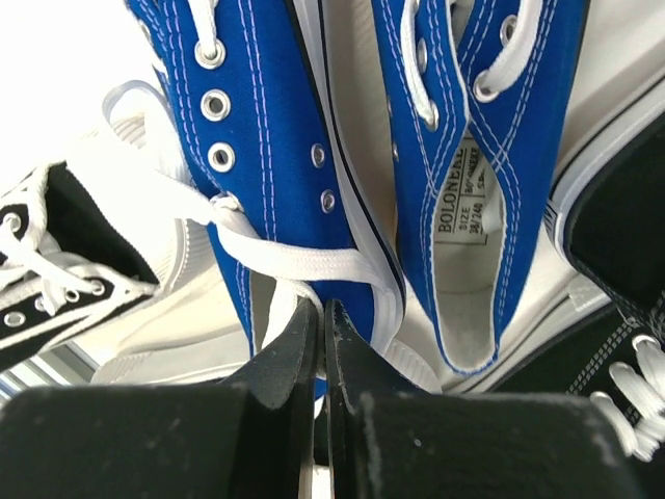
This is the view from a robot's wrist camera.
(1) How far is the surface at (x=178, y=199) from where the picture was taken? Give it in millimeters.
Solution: 147 millimetres
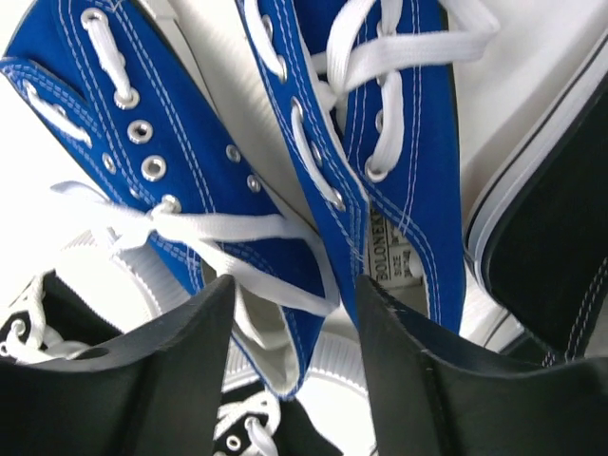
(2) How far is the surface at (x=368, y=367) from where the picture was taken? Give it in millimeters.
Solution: 126 millimetres
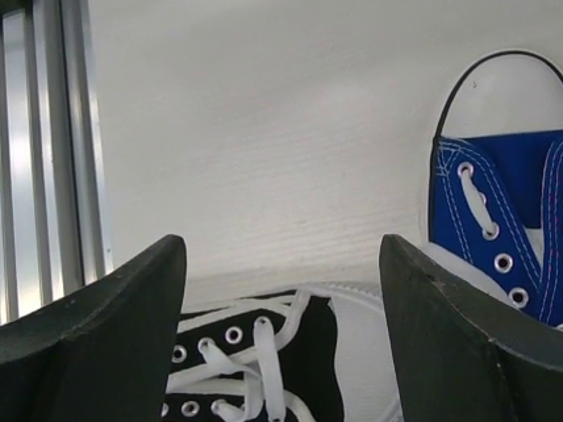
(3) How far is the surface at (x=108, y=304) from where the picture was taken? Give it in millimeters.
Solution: 96 millimetres
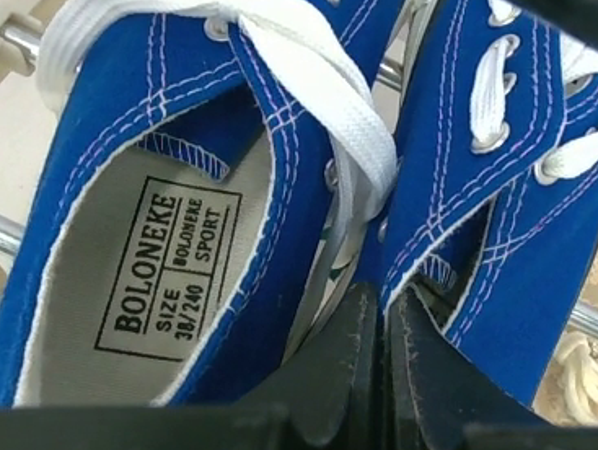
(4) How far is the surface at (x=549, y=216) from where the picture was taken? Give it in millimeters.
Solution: 144 millimetres
